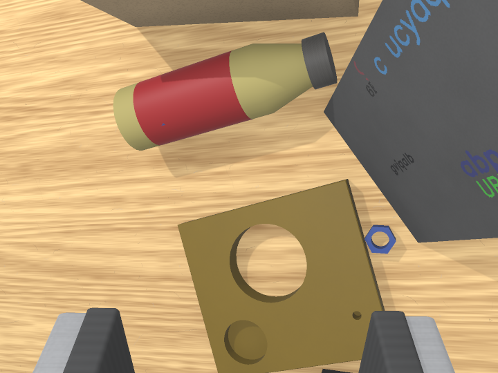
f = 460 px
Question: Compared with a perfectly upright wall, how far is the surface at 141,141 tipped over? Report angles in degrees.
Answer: 32

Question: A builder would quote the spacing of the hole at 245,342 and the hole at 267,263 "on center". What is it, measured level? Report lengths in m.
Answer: 0.06

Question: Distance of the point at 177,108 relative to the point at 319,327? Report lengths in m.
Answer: 0.16

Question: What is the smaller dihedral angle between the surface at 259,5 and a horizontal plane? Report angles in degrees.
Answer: 90

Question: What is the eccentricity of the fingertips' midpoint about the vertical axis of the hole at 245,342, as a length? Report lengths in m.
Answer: 0.10

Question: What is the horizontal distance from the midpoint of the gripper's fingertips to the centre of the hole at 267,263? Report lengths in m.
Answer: 0.05

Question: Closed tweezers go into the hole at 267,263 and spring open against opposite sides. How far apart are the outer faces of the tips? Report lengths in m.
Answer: 0.05

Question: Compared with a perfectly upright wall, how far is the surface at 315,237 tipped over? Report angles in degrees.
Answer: 90

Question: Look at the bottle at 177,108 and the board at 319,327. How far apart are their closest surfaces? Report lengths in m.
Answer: 0.05

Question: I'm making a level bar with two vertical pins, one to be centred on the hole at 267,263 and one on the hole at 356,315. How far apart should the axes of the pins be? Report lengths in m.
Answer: 0.06

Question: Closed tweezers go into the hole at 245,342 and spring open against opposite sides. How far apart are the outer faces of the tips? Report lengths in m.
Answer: 0.03

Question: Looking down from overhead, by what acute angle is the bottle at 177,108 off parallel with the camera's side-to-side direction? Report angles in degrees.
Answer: 14

